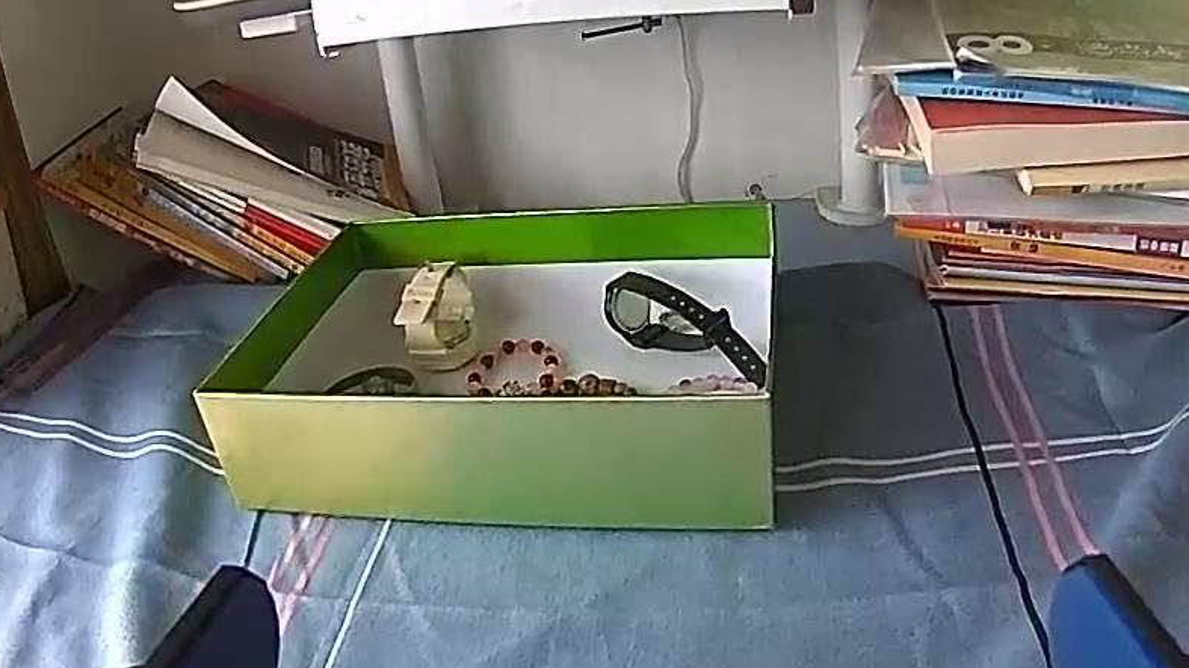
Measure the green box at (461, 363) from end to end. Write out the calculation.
Physical size ≈ 29.5 cm
Endpoints: (221, 362), (771, 366)
Size in pixels = √((771 - 221)² + (366 - 362)²) = 550 px
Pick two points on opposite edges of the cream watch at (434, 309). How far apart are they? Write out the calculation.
Physical size ≈ 6.3 cm
Endpoints: (429, 265), (443, 371)
Size in pixels = √((443 - 429)² + (371 - 265)²) = 107 px
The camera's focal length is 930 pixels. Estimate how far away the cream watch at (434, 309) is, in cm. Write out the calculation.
Distance from the camera = focal length · physical size / size in pixels = 930 · 6.3 / 107 = 54.8 cm
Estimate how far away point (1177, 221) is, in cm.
49.2
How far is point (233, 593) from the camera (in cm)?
9.7
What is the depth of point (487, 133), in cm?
77.8
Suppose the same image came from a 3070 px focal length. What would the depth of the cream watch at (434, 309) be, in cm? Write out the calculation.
Distance from the camera = focal length · physical size / size in pixels = 3070 · 6.3 / 107 = 180.8 cm
